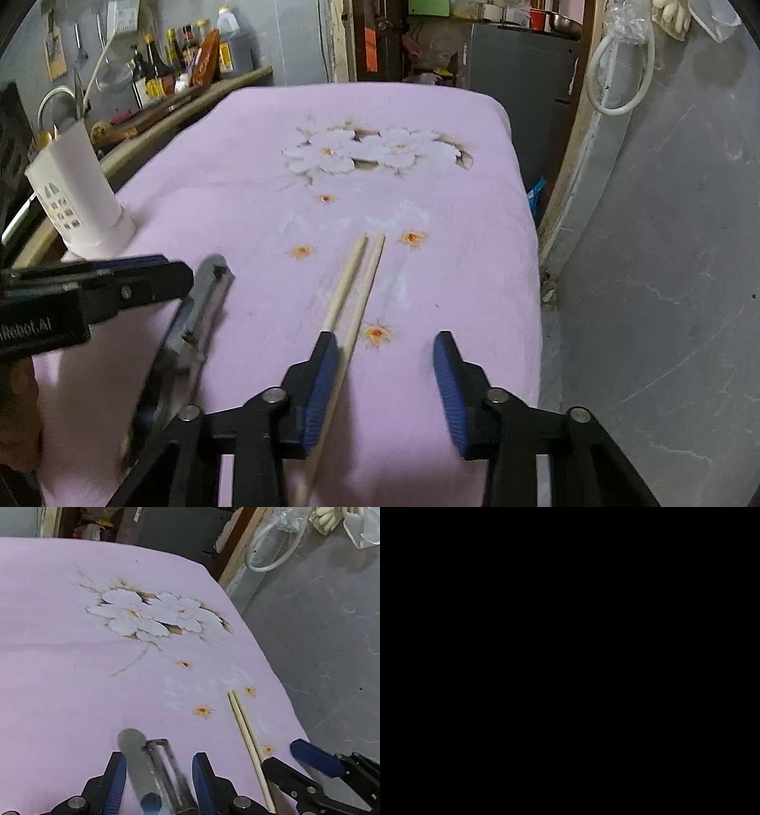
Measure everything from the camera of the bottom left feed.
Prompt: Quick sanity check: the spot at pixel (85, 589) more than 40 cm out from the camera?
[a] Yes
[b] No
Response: b

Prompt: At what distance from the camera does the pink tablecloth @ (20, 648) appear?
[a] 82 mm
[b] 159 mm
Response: b

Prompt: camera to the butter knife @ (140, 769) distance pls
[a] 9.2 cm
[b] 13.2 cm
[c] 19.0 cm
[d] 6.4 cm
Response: b

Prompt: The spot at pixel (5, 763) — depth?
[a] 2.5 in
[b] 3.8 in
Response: b

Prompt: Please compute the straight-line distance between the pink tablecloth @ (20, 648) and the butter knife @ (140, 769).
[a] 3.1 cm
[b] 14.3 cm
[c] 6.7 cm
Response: b

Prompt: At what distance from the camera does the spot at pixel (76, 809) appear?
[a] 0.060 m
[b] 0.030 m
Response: a

